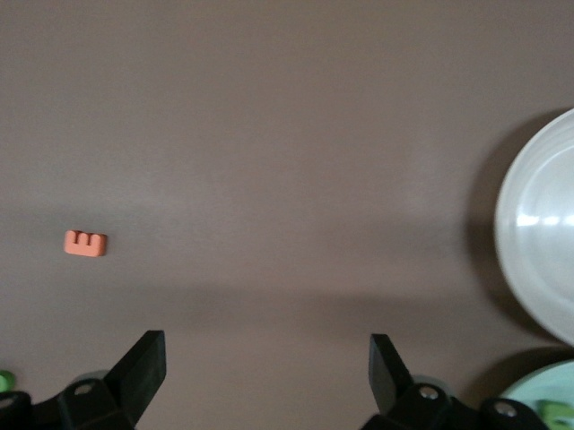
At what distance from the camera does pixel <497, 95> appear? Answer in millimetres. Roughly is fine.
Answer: 289mm.
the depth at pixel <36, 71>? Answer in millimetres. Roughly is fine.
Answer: 313mm.
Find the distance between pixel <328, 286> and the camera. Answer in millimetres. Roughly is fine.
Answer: 297mm.
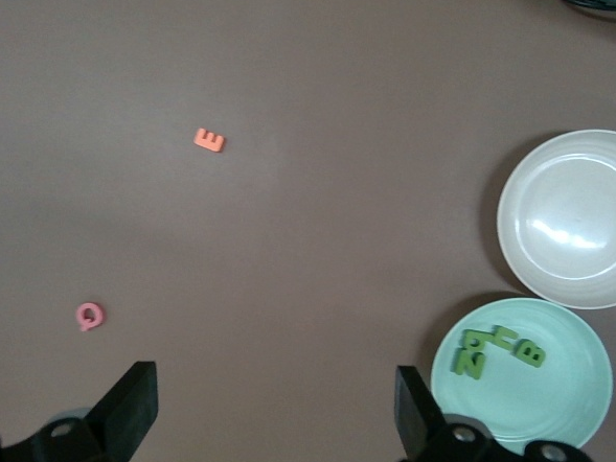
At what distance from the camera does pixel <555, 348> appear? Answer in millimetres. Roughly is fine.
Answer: 476mm.
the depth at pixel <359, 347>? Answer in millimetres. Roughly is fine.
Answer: 496mm.
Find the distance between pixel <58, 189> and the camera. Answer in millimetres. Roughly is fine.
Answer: 507mm.
